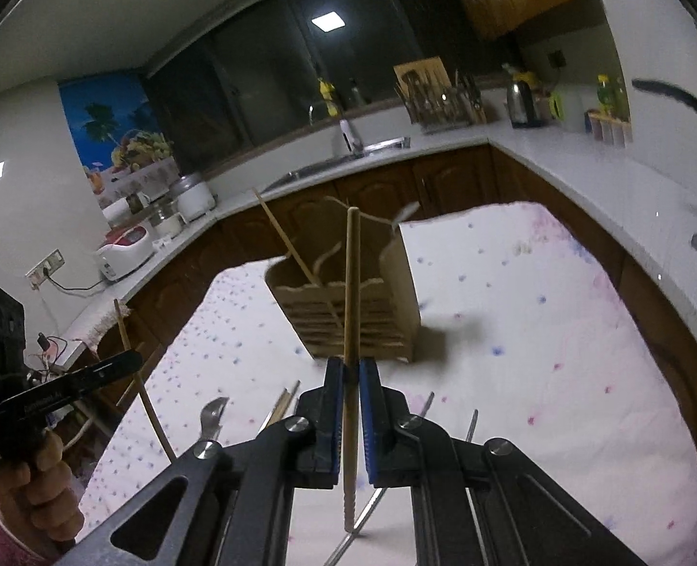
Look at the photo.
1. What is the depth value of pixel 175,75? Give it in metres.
1.614
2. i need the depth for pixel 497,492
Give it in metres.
0.050
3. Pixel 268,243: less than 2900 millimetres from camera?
Yes.
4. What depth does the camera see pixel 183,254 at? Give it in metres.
1.279
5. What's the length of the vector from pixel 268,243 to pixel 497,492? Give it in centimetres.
156.8
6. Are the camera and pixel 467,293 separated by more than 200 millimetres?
Yes.
